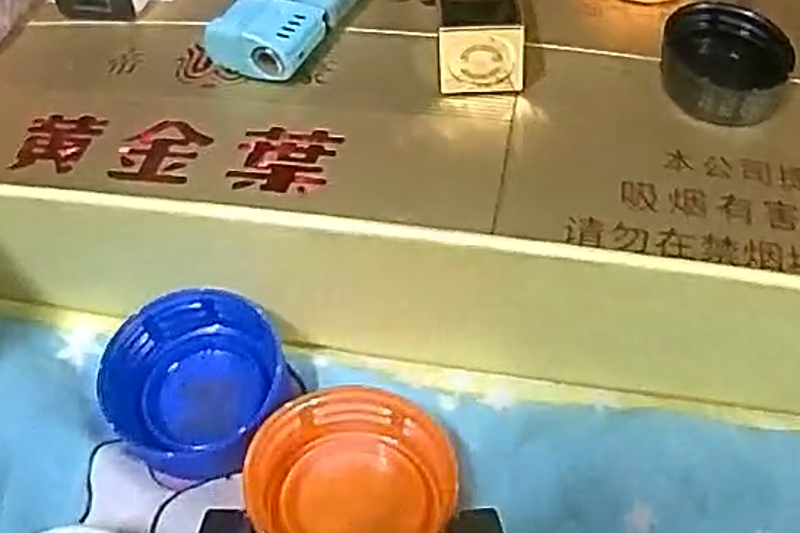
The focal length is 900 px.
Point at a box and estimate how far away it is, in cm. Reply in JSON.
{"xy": [375, 297], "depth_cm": 13.7}
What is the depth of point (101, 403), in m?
0.139
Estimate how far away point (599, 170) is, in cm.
17.5
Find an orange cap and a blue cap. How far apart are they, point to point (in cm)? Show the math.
Orange cap: pixel (354, 494), depth ≈ 12.8 cm
Blue cap: pixel (193, 384), depth ≈ 14.8 cm
Offset across the image ≈ 3.0 cm
Depth offset = 14.8 - 12.8 = 2.0 cm
Total distance = sqrt(offset across the image^2 + depth offset^2) = sqrt(3.0^2 + 2.0^2) = 3.6 cm
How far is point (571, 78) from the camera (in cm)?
19.2
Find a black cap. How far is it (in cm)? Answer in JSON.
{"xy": [729, 56], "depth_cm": 17.8}
